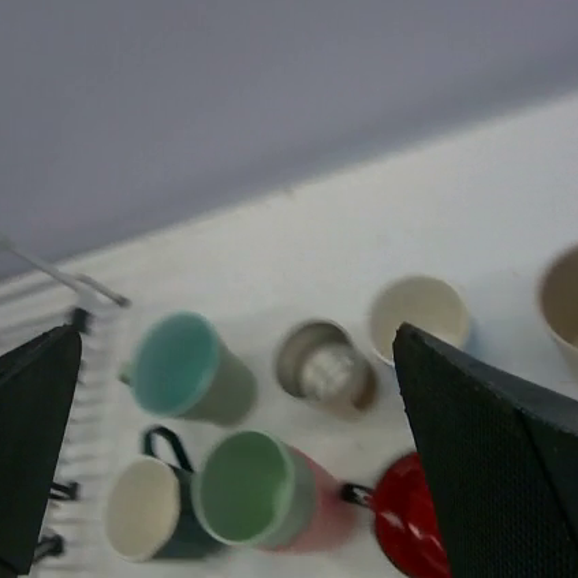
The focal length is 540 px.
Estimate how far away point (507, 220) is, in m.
0.535
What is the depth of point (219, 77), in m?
0.616
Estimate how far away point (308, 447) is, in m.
0.524
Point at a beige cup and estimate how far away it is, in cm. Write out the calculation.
Location: (421, 301)
Opposite edges: (369, 328), (463, 304)
Apparent size = sqrt((463 - 369)^2 + (328 - 304)^2) = 97 px
Actual size ≈ 7.6 cm
Depth = focal length * actual size / apparent size = 540 * 7.6 / 97 = 42.3 cm
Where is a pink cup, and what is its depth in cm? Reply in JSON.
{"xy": [332, 522], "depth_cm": 41.5}
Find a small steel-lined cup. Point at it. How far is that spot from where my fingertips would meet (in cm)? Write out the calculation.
Where the fingertips would meet: at (233, 323), depth ≈ 14.9 cm
Small steel-lined cup: at (320, 369), depth ≈ 54.3 cm
Ahead = object depth - fingertip depth = 54.3 - 14.9 = 39.4 cm
Right of the fingertips ≈ 8.3 cm
Down from the fingertips ≈ 9.4 cm
Distance = sqrt(ahead^2 + right^2 + down^2) = sqrt(39.4^2 + 8.3^2 + 9.4^2) = 41.3 cm
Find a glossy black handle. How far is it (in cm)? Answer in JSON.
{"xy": [156, 431], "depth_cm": 51.5}
